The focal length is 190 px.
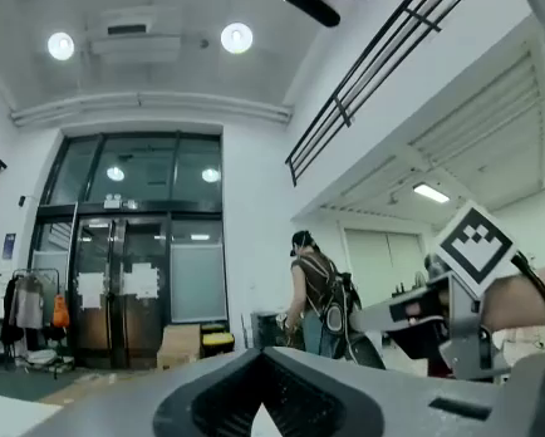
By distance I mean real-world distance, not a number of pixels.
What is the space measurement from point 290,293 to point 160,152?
12.485ft

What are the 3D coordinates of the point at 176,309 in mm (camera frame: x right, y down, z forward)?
(-1518, 1403, 2527)

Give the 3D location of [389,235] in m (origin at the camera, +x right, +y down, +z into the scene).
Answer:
(3.255, 0.374, 4.864)

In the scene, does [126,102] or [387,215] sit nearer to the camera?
[126,102]

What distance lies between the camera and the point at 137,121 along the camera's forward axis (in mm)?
3250

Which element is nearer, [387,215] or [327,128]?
[327,128]

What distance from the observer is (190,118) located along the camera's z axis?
3670 mm

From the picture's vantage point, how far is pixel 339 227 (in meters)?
3.996

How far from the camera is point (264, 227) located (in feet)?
11.028

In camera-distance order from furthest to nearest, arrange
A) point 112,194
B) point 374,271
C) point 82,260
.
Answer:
point 374,271 > point 112,194 > point 82,260

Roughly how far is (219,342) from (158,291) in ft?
4.326

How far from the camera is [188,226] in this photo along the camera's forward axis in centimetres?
315.1

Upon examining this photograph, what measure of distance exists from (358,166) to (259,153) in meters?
2.267

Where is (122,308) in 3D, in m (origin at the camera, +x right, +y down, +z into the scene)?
(-2.316, 1.304, 2.182)

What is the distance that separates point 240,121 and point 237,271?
3341 millimetres

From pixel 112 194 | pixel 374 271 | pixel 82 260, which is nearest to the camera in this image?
pixel 82 260

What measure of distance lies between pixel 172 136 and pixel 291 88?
2760mm

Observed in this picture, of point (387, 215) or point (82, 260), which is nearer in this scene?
point (82, 260)

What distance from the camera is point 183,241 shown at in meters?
3.013

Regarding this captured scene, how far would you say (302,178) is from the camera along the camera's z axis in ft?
11.265

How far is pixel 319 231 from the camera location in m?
3.757

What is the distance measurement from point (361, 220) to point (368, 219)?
0.938ft

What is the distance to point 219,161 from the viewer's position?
395.3 centimetres
